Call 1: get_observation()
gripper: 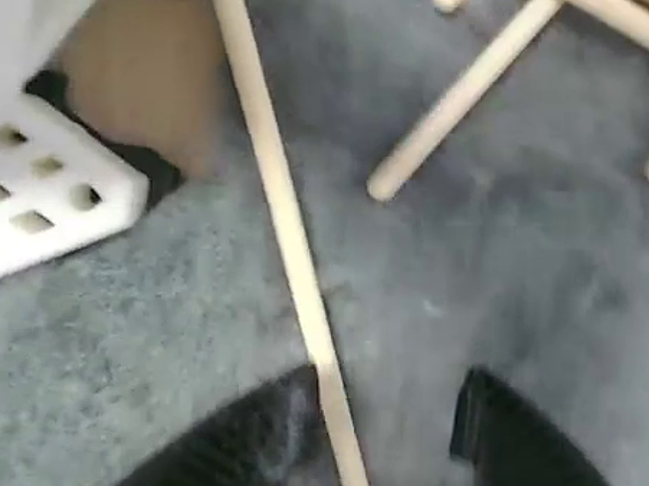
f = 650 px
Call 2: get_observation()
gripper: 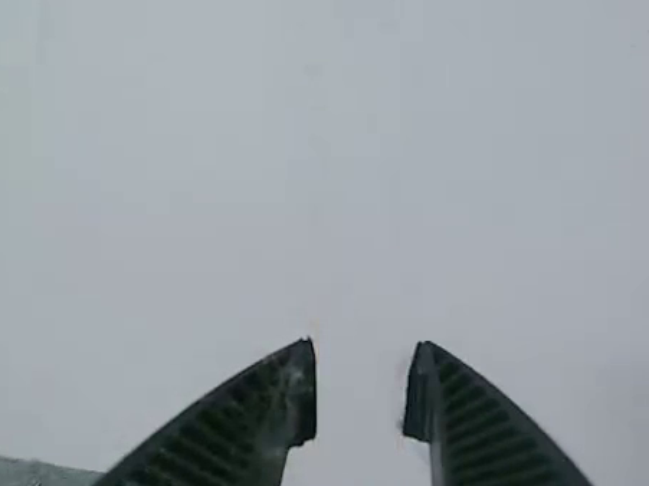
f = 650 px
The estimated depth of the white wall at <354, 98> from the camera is 12.9 inches.
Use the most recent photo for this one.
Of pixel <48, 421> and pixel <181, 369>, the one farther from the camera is pixel <48, 421>.
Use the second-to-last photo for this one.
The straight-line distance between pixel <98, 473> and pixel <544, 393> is 4.0 inches.
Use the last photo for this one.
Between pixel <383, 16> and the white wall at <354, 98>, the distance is 1.7 inches.
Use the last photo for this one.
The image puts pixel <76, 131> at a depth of 15.7 inches.
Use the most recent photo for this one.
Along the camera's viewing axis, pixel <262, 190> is 14.6 inches out.
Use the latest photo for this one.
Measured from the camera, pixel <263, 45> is 13.1 inches away.
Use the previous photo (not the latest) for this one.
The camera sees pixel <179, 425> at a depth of 5.7 inches.
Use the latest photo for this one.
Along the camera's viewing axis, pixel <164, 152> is 15.1 inches out.
